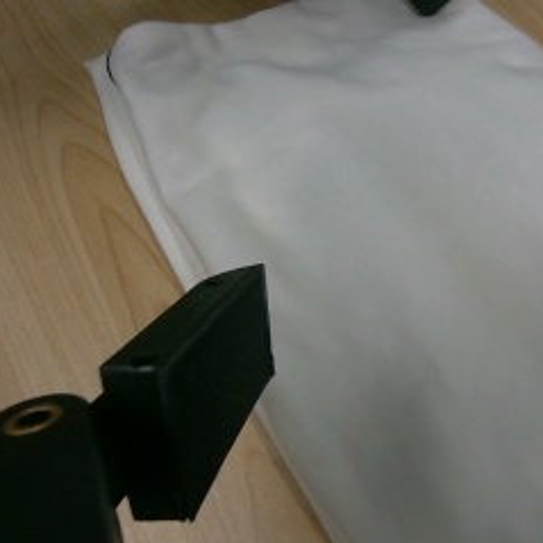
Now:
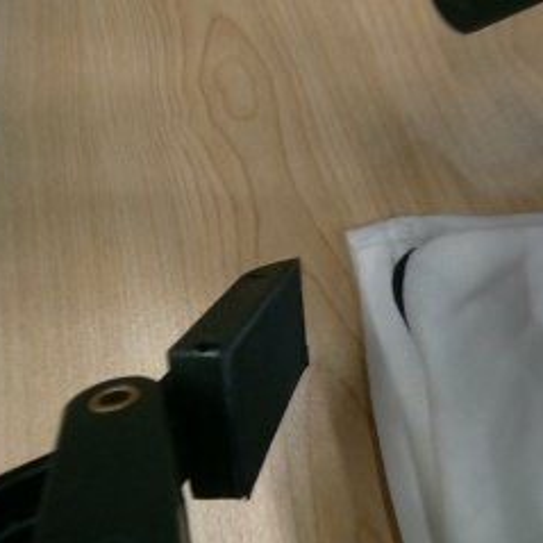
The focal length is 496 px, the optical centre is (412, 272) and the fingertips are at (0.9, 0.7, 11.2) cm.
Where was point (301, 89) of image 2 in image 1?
[35, 12]
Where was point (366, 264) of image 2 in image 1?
[96, 72]
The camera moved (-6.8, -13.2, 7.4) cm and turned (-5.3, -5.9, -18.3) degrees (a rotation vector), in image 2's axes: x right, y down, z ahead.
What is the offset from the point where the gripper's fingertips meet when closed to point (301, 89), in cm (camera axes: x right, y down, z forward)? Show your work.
Same point in image 1: (35, 12)
Lens distortion: small
With the camera's turn undone = (35, 12) rotated by (5.3, 5.9, 18.3) degrees = (193, -130)
Shift in y = -130 - 89 = -219 px
Pixels from centre = -130 - 272 = -402 px
Depth = (focal length · move down - pixels from centre · move ahead) / shift = (496 · (-13.2) - (-402) · 7.4) / (-219) = (-6547.2 - (-2974.8)) / (-219) = -3572.4 / (-219) = 16.3 cm
Right of the camera = (x - centre x) · depth / focal length = (301 - 412) · 16.3 / 496 = -3.6 cm
Down from the camera = (y - centre y) · depth / focal length = (89 - 272) · 16.3 / 496 = -6.0 cm
Offset = (right, down, depth) - fingertips = (-3.6, -6.0, 16.3) - (0.9, 0.7, 11.2) = (-4.5, -6.7, 5.1) cm
Between the fingers? no
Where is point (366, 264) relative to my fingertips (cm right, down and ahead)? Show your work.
Same point in image 1: (96, 72)
Lens distortion: small
With the camera's turn undone = (96, 72) rotated by (5.3, 5.9, 18.3) degrees = (233, -54)
Shift in y = -54 - 264 = -318 px
Pixels from centre = -54 - 272 = -326 px
Depth = (focal length · move down - pixels from centre · move ahead) / shift = (496 · (-13.2) - (-326) · 7.4) / (-318) = (-6547.2 - (-2412.4)) / (-318) = -4134.8 / (-318) = 13.0 cm
Right of the camera = (x - centre x) · depth / focal length = (366 - 412) · 13.0 / 496 = -1.2 cm
Down from the camera = (y - centre y) · depth / focal length = (264 - 272) · 13.0 / 496 = -0.2 cm
Offset = (right, down, depth) - fingertips = (-1.2, -0.2, 13.0) - (0.9, 0.7, 11.2) = (-2.1, -0.9, 1.8) cm
Between the fingers? no
